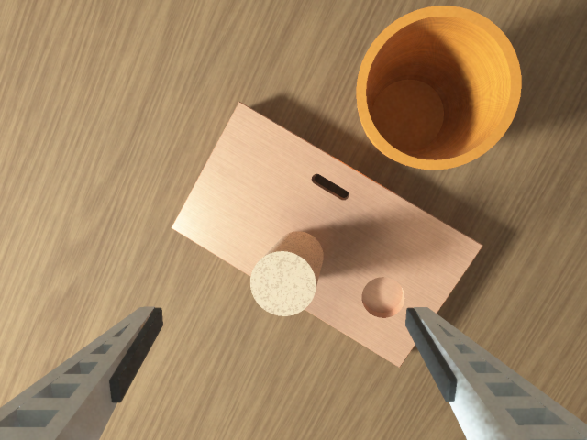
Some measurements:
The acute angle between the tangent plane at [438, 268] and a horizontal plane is 0°.
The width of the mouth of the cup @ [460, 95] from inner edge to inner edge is 2 in.
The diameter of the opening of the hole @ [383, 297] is 1 in.
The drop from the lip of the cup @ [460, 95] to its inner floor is 3 in.
